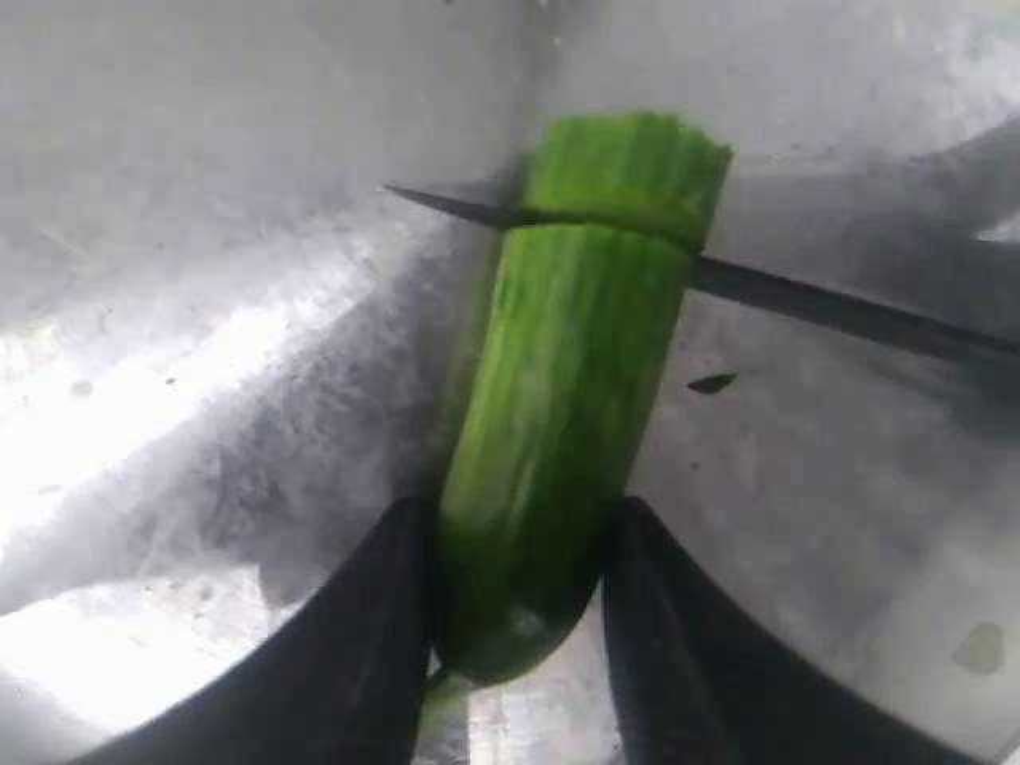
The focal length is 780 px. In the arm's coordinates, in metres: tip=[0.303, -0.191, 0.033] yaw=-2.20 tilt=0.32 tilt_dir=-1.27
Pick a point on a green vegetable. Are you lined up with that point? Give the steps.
Green vegetable: at (558, 432)
Going straight down, the gripper lands at: (517, 556)
Offset right in the picture ≈ 0.001 m
Offset up in the picture ≈ 0.022 m
Picture right, in the arm's axes = (cos(yaw), sin(yaw)) = (cos(-2.20), sin(-2.20)) = (-0.589, -0.808)
Picture up, in the arm's axes = (-sin(yaw), cos(yaw)) = (0.808, -0.589)
Move = offset right · picture right + offset up · picture up = 0.001 · (-0.589, -0.808) + 0.022 · (0.808, -0.589) = (0.017, -0.014) m
Target = tip + move = (0.303, -0.191) + (0.017, -0.014) = (0.320, -0.205) m
Length of the move = √(0.017² + (-0.014)²) = 0.022 m
Lined up (within 0.02 m)? 0.022 ≥ 0.02, so no
